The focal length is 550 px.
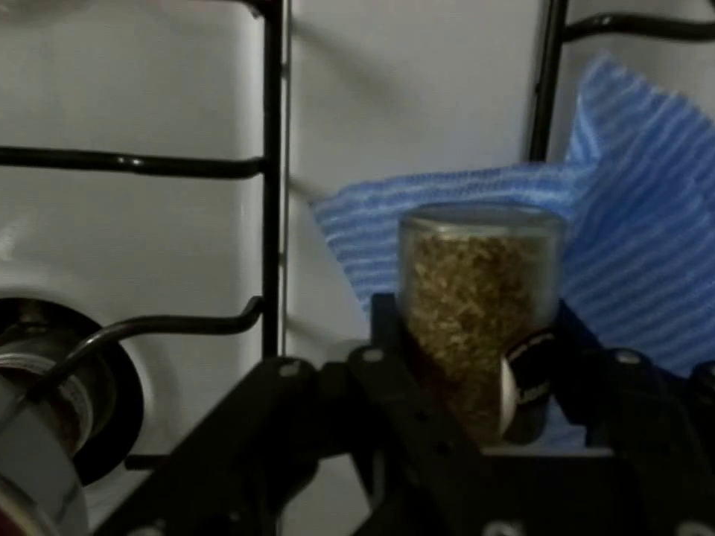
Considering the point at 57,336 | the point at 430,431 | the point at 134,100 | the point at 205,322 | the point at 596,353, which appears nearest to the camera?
the point at 430,431

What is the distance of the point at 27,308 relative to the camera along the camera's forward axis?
0.253m

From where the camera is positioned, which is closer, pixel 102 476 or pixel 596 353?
pixel 596 353

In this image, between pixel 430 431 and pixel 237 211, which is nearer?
pixel 430 431

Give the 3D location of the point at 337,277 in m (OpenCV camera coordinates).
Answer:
(-0.008, 0.004, 0.234)

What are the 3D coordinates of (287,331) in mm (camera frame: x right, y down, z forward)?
(-31, 28, 240)

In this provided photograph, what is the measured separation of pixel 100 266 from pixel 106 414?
0.074m

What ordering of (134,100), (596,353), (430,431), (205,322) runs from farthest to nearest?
(134,100), (205,322), (596,353), (430,431)

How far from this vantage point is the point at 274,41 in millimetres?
209

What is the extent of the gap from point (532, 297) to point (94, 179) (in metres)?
0.191

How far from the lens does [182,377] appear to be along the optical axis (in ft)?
0.860

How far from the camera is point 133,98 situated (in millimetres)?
228

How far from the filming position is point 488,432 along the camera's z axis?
14.3cm

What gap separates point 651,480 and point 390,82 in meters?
0.175

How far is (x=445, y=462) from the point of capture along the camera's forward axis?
0.275ft

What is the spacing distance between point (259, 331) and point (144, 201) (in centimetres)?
7.7

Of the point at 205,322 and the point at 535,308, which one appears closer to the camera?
the point at 535,308

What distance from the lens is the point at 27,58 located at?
0.222 meters

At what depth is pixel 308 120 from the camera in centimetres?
21.7

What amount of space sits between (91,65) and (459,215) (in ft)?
0.564

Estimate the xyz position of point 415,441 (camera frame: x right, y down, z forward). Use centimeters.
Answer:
(0.9, 2.8, 8.9)

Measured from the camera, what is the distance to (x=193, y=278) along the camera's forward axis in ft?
0.820

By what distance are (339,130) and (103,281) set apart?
127mm
